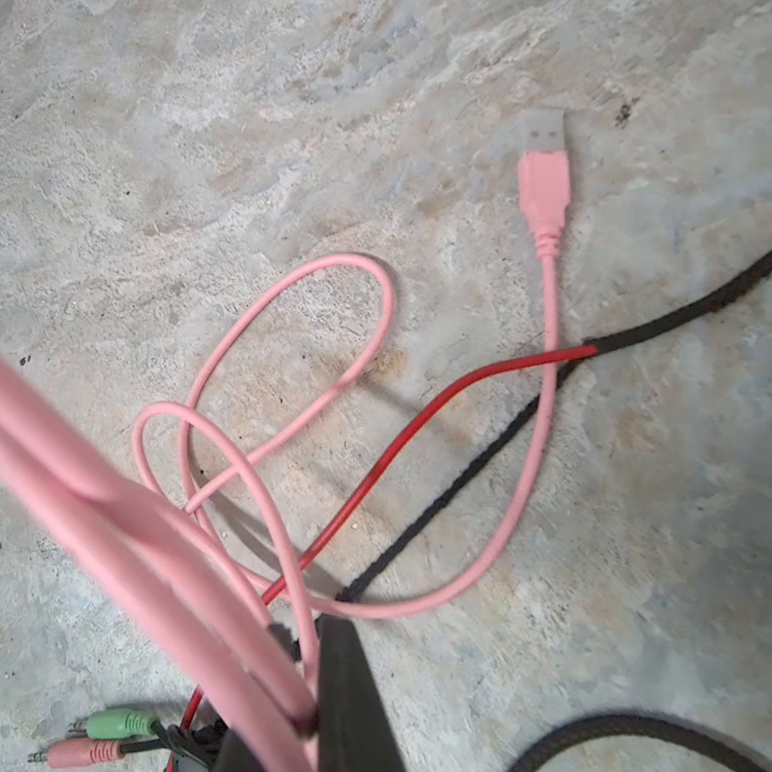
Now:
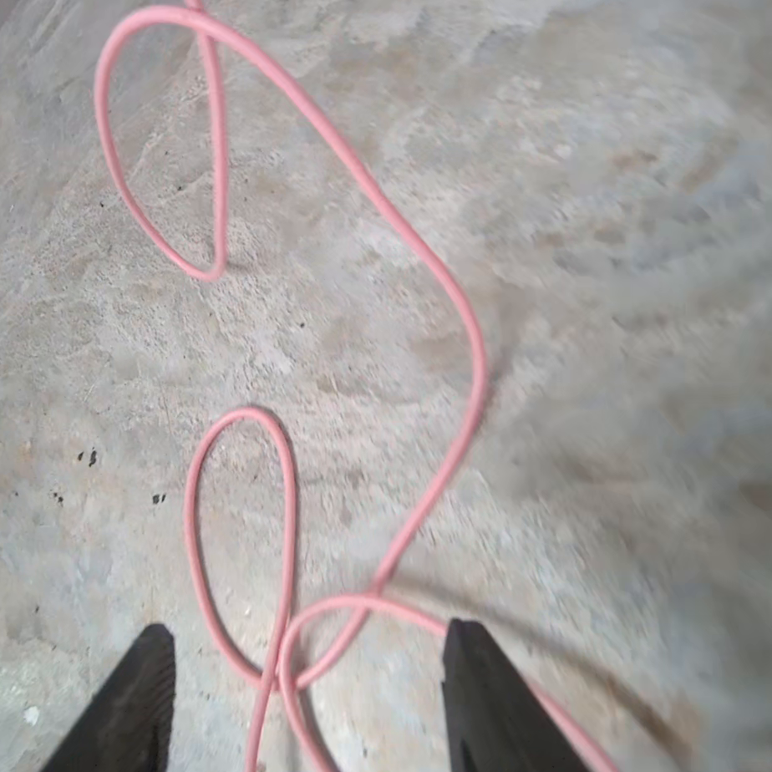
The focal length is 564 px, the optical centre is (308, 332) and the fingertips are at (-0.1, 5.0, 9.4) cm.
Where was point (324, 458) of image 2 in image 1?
[153, 282]
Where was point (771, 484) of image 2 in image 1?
[433, 198]
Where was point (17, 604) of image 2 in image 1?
out of view
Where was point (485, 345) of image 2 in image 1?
[259, 167]
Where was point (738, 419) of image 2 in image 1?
[413, 166]
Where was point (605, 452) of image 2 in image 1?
[339, 212]
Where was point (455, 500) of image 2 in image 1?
[248, 278]
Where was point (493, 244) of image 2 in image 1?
[258, 98]
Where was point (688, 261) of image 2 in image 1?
[379, 76]
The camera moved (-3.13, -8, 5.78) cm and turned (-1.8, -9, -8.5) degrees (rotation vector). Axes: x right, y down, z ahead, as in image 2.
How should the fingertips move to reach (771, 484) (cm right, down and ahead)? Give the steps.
Same point in image 1: (433, 198)
Lens distortion: small, but non-square pixels can throw off triangulation
Depth by eye ≈ 14.4 cm
Right of the camera ≈ 11.9 cm
Down from the camera ≈ 3.6 cm
Offset = (right, down, depth) − fingertips = (11.9, 3.6, 14.4) − (-0.1, 5.0, 9.4) = (12.0, -1.4, 5.0) cm
If I closed now, would that point be between the fingertips? no
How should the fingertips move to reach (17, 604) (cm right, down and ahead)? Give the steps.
Same point in image 1: out of view, so can't triangulate
Depth by eye ≈ 26.4 cm
Right of the camera ≈ -13.6 cm
Down from the camera ≈ 11.8 cm
Offset = (right, down, depth) − fingertips = (-13.6, 11.8, 26.4) − (-0.1, 5.0, 9.4) = (-13.5, 6.8, 17.0) cm
If I closed now, would that point be between the fingertips? no
